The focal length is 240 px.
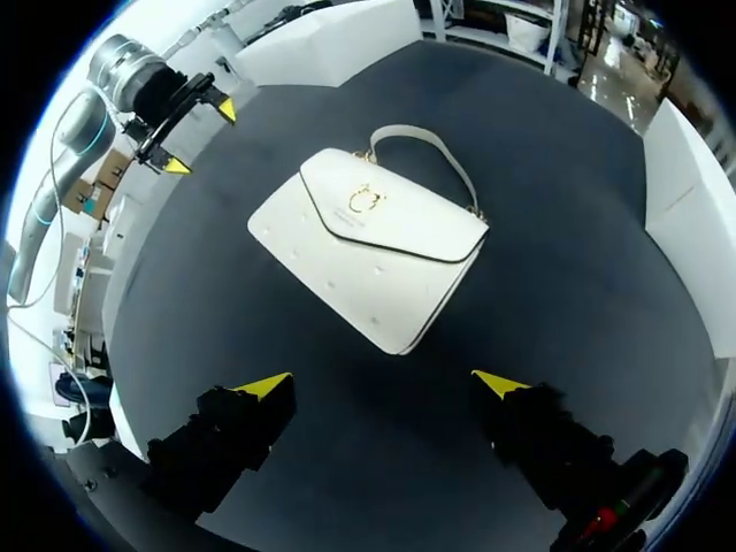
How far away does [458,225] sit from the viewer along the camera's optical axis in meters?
0.18

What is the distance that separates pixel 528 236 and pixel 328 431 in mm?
286

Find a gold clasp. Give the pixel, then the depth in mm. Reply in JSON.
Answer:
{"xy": [367, 201], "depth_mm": 195}

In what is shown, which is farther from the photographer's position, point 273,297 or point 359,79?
point 359,79

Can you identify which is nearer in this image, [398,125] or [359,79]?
[398,125]

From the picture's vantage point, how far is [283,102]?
381 mm

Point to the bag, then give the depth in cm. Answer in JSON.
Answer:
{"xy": [369, 246], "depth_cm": 18.7}

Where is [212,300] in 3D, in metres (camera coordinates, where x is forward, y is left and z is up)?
(0.280, 0.234, -0.021)

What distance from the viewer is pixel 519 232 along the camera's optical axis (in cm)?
21.9

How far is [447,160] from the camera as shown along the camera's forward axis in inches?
10.17

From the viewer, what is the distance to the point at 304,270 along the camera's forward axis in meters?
0.19

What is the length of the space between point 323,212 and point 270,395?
157 millimetres

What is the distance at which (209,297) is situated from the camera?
0.28 m

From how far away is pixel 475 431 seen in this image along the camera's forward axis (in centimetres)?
18.2

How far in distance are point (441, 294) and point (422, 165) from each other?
179mm

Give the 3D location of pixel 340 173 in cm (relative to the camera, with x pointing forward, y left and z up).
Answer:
(21.2, 3.8, 10.6)

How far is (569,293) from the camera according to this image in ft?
0.63

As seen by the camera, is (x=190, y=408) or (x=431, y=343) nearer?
(x=431, y=343)

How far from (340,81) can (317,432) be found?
572 millimetres
